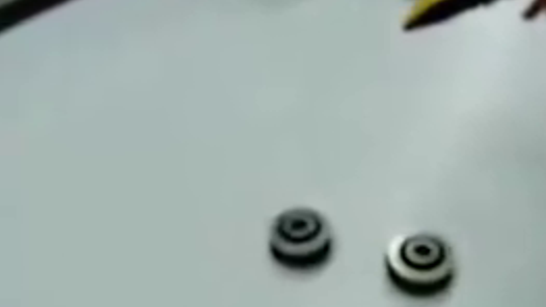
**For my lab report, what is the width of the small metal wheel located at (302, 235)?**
3.9 cm.

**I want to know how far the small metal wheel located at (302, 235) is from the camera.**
28.1 cm.

